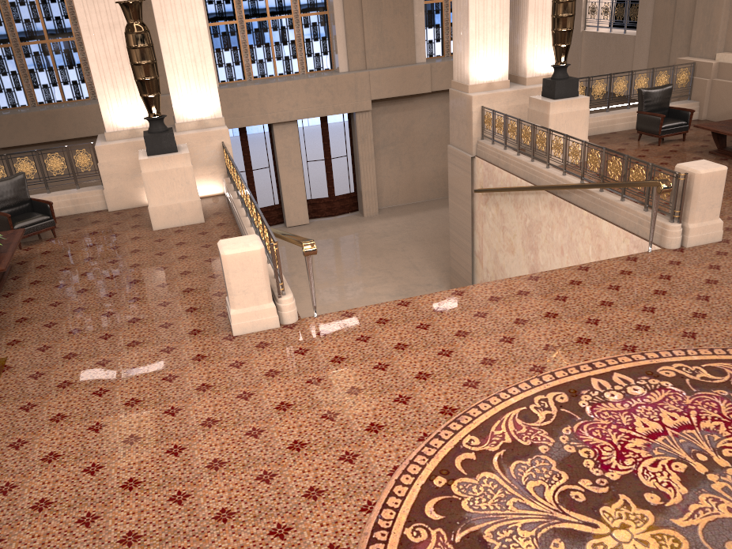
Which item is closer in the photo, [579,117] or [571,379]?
[571,379]

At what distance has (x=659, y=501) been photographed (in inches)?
158

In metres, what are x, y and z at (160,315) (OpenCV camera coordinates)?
(-2.07, 0.42, 7.00)

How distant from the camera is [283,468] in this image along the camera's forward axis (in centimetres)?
456

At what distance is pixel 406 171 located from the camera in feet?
64.4

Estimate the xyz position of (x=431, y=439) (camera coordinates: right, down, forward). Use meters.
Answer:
(0.45, 1.14, 4.74)

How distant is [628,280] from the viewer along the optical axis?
6.91 m

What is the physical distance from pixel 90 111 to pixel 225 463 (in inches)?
543

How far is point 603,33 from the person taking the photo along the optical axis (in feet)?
54.0

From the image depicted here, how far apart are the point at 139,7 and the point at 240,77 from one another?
9.13 m

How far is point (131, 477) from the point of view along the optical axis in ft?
15.1

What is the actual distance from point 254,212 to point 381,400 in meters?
3.28

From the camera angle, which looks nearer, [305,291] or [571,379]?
[571,379]

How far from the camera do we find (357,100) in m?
17.9

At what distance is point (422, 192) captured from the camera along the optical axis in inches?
786

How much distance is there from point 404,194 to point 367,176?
5.06 feet

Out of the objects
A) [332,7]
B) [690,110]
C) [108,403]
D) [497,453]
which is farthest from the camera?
[332,7]

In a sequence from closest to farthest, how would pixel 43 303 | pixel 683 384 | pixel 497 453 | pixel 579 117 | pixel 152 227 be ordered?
1. pixel 497 453
2. pixel 683 384
3. pixel 43 303
4. pixel 152 227
5. pixel 579 117

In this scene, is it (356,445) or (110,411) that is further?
(110,411)

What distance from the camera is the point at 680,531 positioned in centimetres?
378

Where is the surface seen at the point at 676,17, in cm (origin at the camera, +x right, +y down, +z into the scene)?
(595, -489, 1399)

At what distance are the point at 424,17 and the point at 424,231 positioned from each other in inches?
220

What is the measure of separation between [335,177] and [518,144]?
29.0 ft
